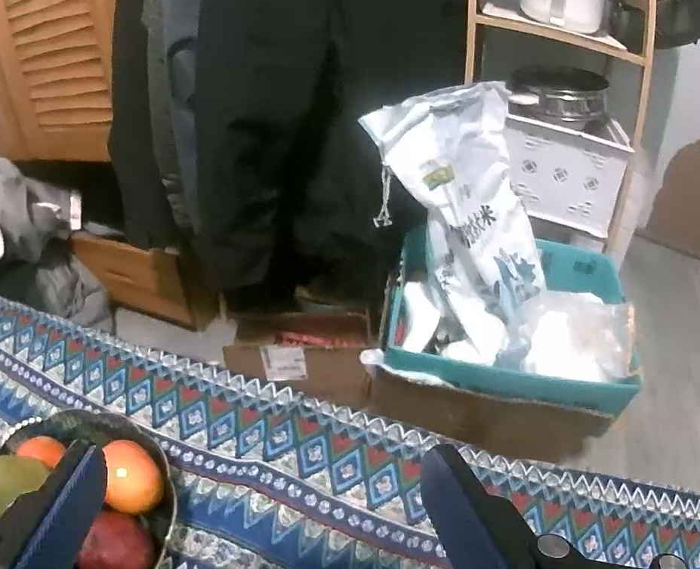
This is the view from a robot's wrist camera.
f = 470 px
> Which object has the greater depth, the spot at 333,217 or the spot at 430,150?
spot at 333,217
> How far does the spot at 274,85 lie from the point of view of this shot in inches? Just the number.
20.6
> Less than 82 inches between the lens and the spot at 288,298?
Yes.
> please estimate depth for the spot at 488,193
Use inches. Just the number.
24.8
